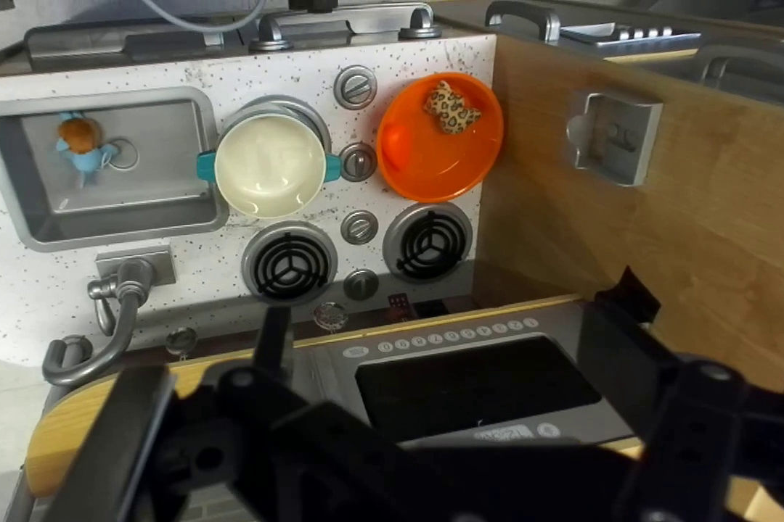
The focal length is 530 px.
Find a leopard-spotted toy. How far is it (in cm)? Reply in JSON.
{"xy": [450, 109], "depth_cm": 65.5}
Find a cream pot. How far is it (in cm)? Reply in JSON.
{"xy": [270, 167], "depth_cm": 64.7}
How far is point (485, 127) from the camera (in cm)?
67.1
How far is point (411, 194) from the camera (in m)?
0.672
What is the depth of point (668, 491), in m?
0.074
